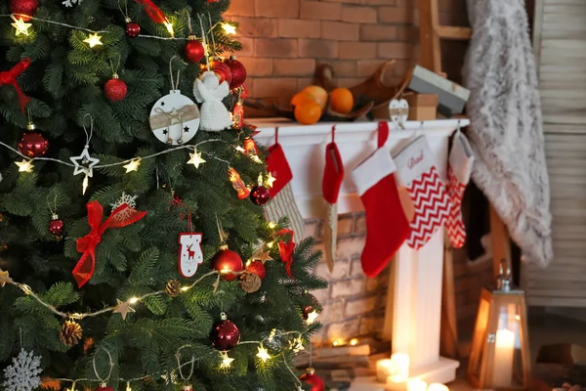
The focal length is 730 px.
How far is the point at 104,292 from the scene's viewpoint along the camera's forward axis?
1.51 m

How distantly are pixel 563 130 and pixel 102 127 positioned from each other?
2.35 m

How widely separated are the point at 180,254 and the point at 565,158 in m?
2.25

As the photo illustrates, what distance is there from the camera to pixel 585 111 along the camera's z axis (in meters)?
3.13

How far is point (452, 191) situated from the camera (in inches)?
110

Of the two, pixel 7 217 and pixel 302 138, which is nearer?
pixel 7 217

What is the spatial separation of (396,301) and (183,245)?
1.50m

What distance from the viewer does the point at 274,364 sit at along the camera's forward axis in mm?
1576

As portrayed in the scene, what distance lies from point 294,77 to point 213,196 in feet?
4.08

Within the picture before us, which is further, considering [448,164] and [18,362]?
[448,164]

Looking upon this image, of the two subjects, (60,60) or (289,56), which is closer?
(60,60)

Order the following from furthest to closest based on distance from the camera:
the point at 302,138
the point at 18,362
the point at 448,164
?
1. the point at 448,164
2. the point at 302,138
3. the point at 18,362

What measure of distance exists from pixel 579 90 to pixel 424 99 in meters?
0.93

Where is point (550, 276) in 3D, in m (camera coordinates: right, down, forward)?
(1.14, 0.36, 3.22)

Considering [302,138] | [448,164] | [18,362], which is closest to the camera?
[18,362]

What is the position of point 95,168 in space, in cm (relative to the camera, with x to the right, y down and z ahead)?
(-38, -5, 141)

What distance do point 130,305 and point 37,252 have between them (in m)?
0.25

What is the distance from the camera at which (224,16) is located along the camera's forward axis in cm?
243

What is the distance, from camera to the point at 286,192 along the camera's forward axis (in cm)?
225

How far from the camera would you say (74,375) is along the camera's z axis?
1.42 meters

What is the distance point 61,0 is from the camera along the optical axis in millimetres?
1382

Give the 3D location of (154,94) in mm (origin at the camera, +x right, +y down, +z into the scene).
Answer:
(-269, -197, 1415)

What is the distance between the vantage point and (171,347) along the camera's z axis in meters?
1.40
